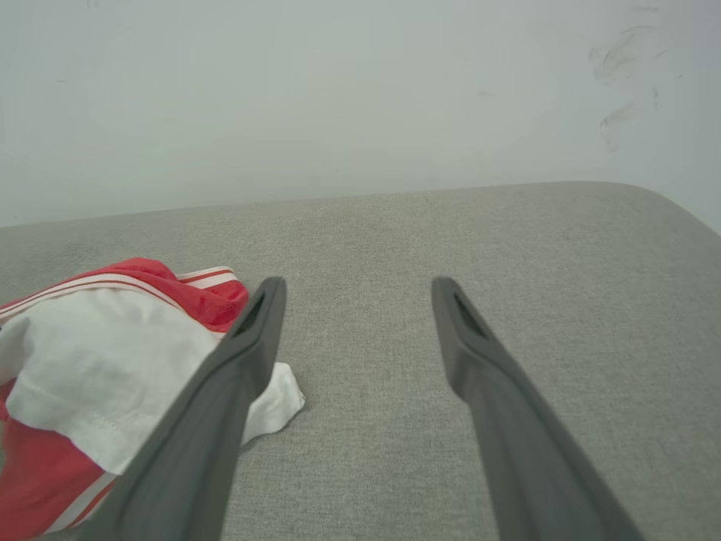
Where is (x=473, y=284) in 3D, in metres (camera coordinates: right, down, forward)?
(0.093, 0.011, 0.305)

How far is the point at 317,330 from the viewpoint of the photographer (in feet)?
0.909

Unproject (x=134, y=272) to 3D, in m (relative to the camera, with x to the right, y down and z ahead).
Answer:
(-0.148, 0.001, 0.236)

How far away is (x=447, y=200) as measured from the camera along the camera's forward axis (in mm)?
433

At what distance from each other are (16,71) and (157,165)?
247mm

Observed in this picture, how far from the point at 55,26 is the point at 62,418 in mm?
619

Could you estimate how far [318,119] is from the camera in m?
0.573

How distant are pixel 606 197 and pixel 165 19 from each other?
0.625 metres

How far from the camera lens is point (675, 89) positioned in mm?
531

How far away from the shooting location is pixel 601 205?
401 mm

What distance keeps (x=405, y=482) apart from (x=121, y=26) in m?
0.667

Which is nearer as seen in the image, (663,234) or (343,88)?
(663,234)

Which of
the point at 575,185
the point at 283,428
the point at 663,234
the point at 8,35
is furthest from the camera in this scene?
the point at 8,35

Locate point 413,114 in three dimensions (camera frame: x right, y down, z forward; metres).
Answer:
(0.082, -0.242, 0.565)

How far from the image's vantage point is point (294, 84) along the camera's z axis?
542 mm

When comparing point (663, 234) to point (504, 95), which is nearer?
point (663, 234)

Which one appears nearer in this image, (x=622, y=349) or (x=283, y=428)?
(x=283, y=428)

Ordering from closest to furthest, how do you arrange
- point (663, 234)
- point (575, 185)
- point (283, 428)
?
point (283, 428), point (663, 234), point (575, 185)

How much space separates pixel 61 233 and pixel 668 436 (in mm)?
644

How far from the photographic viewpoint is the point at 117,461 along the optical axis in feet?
0.593

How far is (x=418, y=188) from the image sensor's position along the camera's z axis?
63.6 cm

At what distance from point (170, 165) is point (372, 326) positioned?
21.09 inches

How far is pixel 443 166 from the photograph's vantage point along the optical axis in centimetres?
61.2
